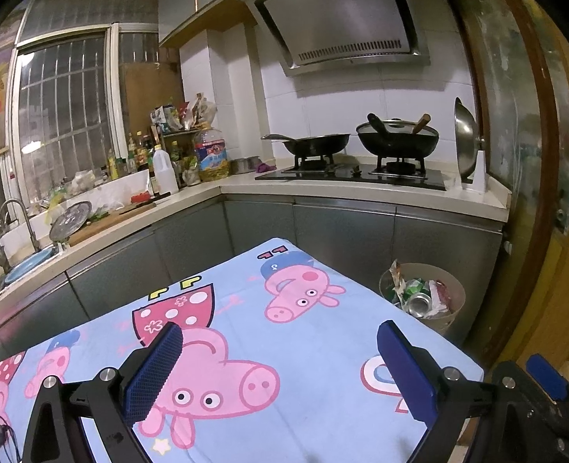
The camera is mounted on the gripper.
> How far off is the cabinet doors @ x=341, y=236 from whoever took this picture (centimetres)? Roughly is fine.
About 82 centimetres
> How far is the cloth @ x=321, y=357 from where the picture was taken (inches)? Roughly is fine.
About 13 inches
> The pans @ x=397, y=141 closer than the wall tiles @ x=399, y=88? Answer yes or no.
Yes
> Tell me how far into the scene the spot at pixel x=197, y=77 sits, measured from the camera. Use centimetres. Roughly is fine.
About 123 centimetres
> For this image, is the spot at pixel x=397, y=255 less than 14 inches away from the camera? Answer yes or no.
No
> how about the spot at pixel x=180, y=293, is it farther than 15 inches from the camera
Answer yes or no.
Yes
